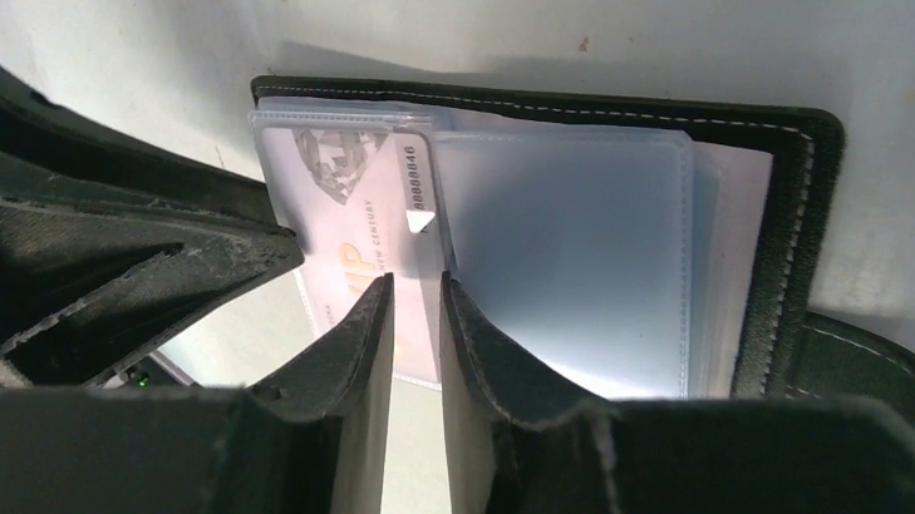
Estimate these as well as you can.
Suppose a bug flipped the camera feed horizontally. Would the pale VIP-printed card at (348, 177) then show up to the right or left of the black wallet at (810, 356)?
Answer:
right
Is it false that the black wallet at (810, 356) sits right of the photo's centre?
Answer:
no
Pushing a blind up over this picture from the bottom, which disappears first: the black wallet at (810, 356) or the pale VIP-printed card at (348, 177)?
Answer:
the black wallet
If a loop walks image rows from top to bottom, which of the pale VIP-printed card at (348, 177) or the black wallet at (810, 356) does it hit first?
Answer:
the pale VIP-printed card
